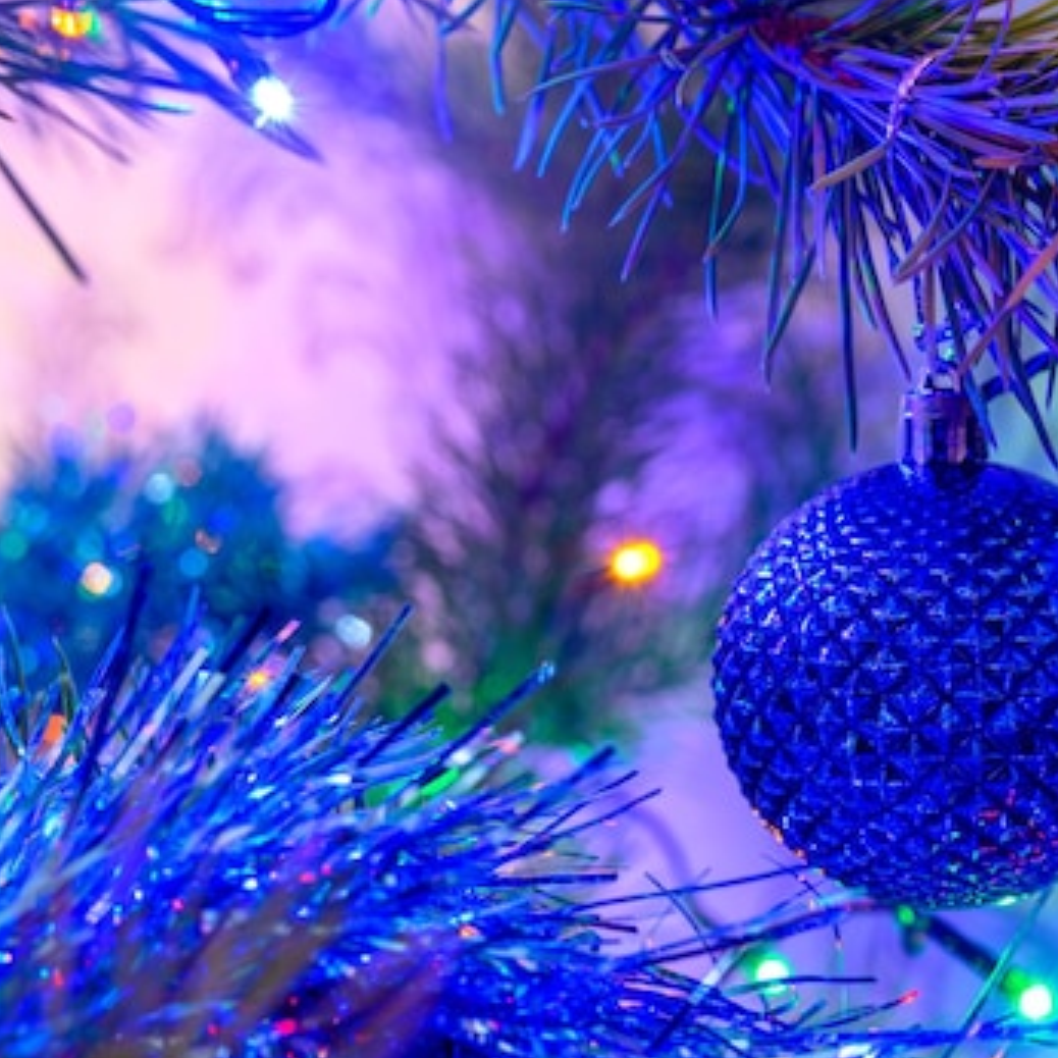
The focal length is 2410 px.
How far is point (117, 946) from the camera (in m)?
0.257
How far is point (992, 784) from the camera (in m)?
0.307
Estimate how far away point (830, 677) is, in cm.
30.9
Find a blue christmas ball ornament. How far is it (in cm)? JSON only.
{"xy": [946, 674], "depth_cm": 30.5}
